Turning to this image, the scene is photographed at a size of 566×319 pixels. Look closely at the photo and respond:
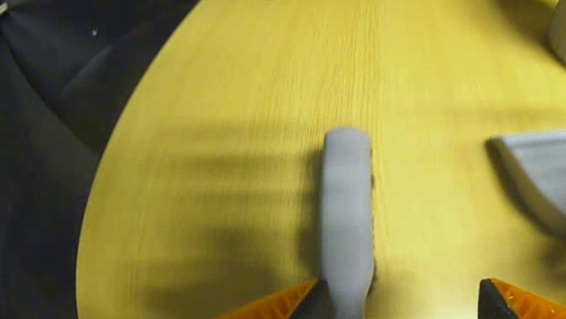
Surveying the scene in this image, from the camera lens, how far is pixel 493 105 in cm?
30.6

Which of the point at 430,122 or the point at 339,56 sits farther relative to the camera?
the point at 339,56

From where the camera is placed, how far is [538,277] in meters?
0.20

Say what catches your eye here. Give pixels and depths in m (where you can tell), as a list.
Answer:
- wooden worktop (267,110): 0.369 m
- small broom (348,220)

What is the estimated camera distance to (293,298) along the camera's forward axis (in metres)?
0.14

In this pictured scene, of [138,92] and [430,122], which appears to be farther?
[138,92]

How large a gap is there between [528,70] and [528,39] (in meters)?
0.09

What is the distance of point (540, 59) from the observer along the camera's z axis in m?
0.33

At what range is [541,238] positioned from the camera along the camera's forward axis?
21.8cm

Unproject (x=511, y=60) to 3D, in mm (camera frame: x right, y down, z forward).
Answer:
(307, -162, 336)

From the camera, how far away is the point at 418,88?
1.119 feet

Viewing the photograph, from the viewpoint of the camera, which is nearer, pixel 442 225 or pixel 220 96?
pixel 442 225

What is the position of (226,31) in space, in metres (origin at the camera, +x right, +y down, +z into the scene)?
(-0.108, -0.228, 0.481)

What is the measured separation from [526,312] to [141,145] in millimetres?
422

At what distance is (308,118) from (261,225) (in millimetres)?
140

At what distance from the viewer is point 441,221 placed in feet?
0.85

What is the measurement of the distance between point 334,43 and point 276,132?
177 mm

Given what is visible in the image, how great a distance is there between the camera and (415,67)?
0.36 m
